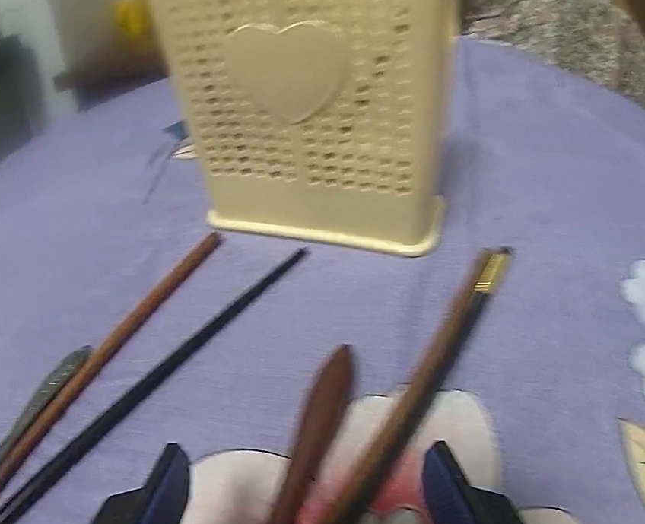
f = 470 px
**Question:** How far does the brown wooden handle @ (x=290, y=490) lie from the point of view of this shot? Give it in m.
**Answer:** Roughly 0.142 meters

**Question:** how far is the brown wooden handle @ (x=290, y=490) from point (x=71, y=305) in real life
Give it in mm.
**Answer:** Roughly 166 millimeters

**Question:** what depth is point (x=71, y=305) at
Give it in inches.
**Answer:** Roughly 9.1 inches

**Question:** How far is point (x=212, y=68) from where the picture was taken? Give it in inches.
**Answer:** Roughly 8.0 inches

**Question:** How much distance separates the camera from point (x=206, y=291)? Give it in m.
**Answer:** Roughly 0.231 meters

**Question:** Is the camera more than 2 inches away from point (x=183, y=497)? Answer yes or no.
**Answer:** Yes

